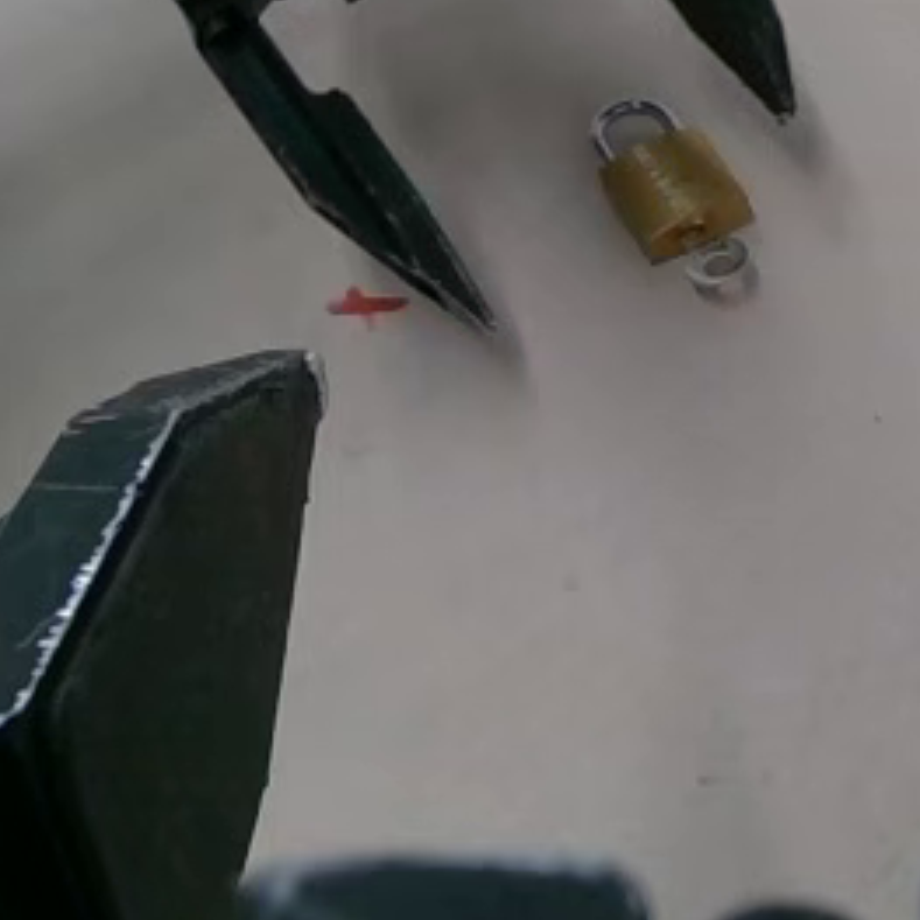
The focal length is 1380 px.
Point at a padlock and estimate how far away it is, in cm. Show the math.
Position in the image: (669, 197)
Edge pixels: (628, 227), (724, 163)
Apparent size = sqrt((724 - 628)^2 + (227 - 163)^2) = 115 px
True size ≈ 2.3 cm
Depth = focal length * true size / apparent size = 1380 * 2.3 / 115 = 27.6 cm
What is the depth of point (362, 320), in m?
0.27
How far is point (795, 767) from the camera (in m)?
0.20
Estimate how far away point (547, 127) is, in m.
0.29
